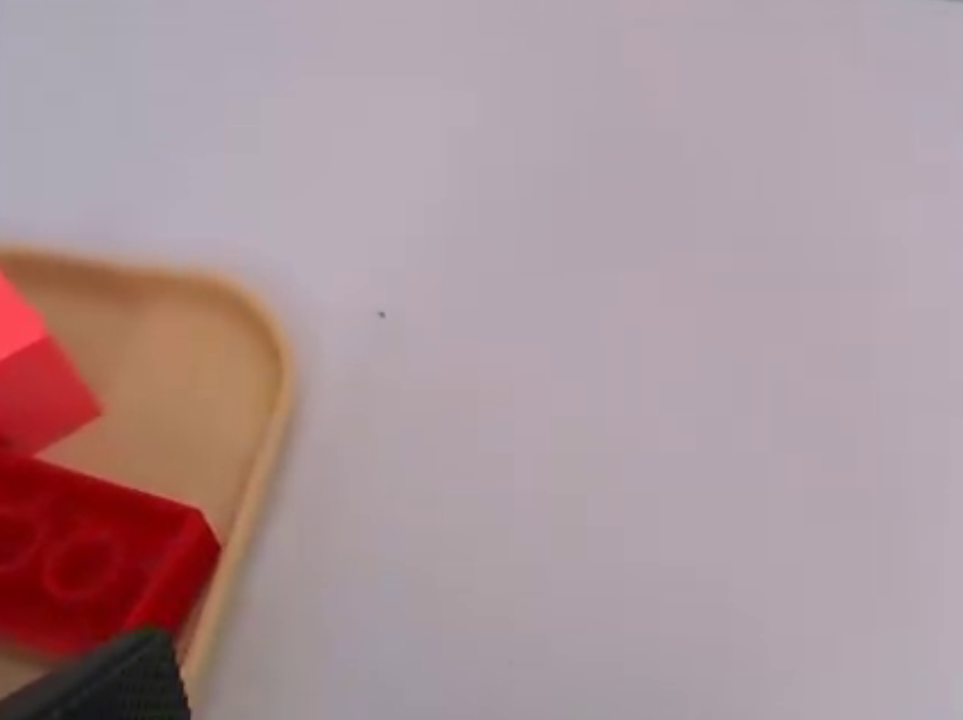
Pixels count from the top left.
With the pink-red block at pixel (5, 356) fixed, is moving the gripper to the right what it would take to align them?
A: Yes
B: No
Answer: B: No
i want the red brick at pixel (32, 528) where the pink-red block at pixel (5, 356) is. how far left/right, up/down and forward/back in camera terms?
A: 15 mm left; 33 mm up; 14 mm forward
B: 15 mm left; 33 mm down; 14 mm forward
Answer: A: 15 mm left; 33 mm up; 14 mm forward
